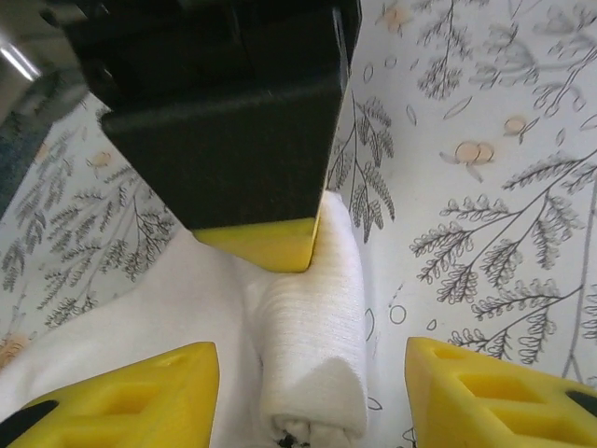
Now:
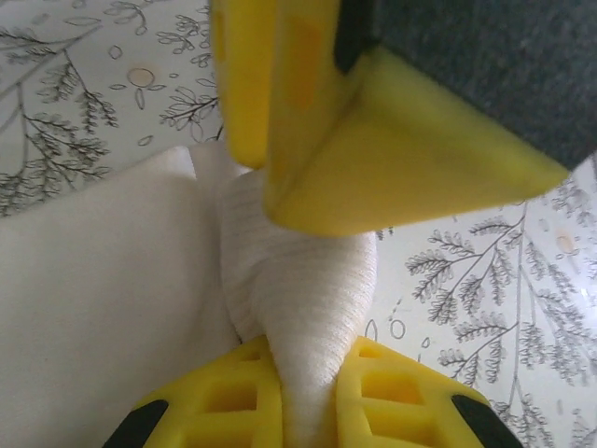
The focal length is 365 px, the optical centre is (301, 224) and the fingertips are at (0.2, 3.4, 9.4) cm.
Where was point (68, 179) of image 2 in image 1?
[157, 247]
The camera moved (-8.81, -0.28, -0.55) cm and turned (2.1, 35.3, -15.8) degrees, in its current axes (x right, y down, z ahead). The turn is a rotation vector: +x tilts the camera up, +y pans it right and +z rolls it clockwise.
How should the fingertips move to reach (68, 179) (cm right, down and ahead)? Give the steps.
In image 1: (157, 247)
Lens distortion: small
Corrected for the turn = (157, 247) rotated by (-2.1, -35.3, 15.8) degrees = (-258, 167)
Disparity in x = -258 − 68 = -326 px
Pixels from centre = -258 − 301 = -559 px
Depth = (focal length × move right − pixels from centre × move ahead) / disparity = (365 × (-8.81) − (-559) × (-0.55)) / (-326) = (-3215.65 − 307.45) / (-326) = -3523.1 / (-326) = 10.8 cm
Right of the camera = (x − centre x) × depth / focal length = (68 − 301) × 10.8 / 365 = -6.9 cm
Down from the camera = (y − centre y) × depth / focal length = (179 − 224) × 10.8 / 365 = -1.3 cm
From the fingertips = (right, down, depth) − fingertips = (-6.9, -1.3, 10.8) − (0.2, 3.4, 9.4) = (-7.1, -4.7, 1.4) cm
Between the fingers? no
